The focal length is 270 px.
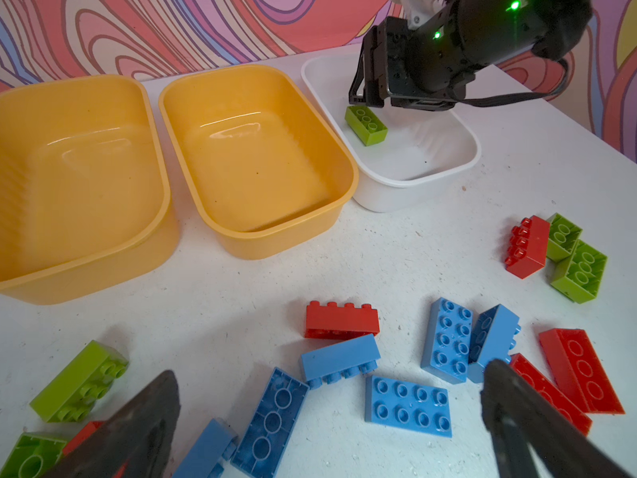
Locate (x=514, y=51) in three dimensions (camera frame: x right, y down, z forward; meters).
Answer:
(0.143, -0.129, 0.200)

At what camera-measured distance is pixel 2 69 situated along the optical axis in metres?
0.356

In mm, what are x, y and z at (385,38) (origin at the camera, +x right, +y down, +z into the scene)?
(62, -174, 248)

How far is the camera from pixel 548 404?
70 millimetres

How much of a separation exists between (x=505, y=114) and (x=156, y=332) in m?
0.606

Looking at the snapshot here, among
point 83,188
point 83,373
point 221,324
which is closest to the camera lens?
point 83,373

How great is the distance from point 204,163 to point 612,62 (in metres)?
0.700

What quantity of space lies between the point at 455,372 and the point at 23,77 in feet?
2.148

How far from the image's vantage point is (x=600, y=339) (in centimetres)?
29.0

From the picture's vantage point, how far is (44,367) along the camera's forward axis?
0.706 ft

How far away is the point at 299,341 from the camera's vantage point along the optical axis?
0.250 meters

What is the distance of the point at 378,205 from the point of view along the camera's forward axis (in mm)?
317

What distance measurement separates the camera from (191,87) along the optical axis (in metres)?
0.329

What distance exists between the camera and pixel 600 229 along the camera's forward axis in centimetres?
37.0

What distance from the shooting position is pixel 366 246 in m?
0.311

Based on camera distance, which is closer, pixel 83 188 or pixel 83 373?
pixel 83 373

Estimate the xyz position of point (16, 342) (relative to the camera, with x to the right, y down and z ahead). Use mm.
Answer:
(-260, 83, 221)

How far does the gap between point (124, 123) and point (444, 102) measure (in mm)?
399

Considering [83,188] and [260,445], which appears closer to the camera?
[260,445]

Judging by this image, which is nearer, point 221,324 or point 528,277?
point 221,324

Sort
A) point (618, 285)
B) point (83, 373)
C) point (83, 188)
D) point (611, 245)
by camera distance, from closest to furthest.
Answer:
point (83, 373) < point (83, 188) < point (618, 285) < point (611, 245)

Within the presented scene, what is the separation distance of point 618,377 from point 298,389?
0.311 m

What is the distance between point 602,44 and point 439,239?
0.498 m
